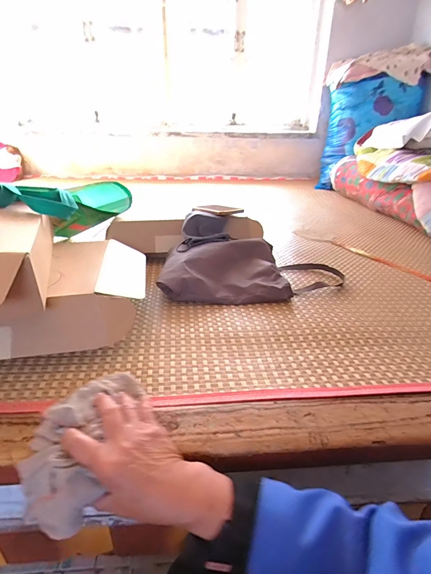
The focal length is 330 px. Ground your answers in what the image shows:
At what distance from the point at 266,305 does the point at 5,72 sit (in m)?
2.011

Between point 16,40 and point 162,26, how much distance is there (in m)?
0.755

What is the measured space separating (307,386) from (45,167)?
2091 mm

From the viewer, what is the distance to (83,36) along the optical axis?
66.38 inches

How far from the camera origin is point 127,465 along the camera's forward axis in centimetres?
31.6

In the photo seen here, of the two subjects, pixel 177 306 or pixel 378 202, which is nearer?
pixel 177 306

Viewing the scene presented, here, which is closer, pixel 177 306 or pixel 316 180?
pixel 177 306

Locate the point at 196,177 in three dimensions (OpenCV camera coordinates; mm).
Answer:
(-111, -657, 1950)

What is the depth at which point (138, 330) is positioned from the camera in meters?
0.564

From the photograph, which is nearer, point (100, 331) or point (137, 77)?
point (100, 331)

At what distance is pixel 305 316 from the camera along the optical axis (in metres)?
0.613

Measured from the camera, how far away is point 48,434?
362 millimetres

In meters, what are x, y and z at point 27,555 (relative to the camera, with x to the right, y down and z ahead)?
(-0.264, 0.376, 0.457)

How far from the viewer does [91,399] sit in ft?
1.315

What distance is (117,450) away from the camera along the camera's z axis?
32.2cm

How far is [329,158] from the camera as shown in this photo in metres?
1.765

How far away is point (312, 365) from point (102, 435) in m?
0.313

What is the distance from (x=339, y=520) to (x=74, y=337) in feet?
1.342

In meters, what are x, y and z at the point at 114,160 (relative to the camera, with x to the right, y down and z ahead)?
(-0.628, -0.792, 2.041)

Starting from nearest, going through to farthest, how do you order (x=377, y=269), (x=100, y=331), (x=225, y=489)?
(x=225, y=489) → (x=100, y=331) → (x=377, y=269)

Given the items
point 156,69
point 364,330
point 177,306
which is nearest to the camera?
point 364,330

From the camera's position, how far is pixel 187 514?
0.310 metres

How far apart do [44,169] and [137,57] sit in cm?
84.4
